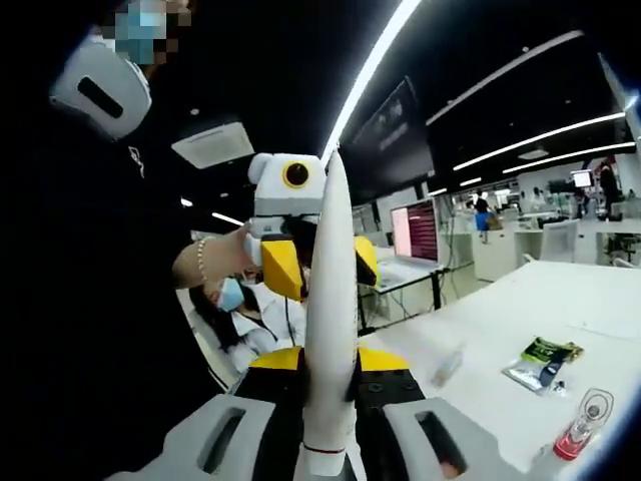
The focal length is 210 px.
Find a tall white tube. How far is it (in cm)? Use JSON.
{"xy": [333, 330], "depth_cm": 8.7}
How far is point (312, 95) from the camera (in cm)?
211.1
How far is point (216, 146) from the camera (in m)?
2.116
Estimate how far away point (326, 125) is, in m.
2.872
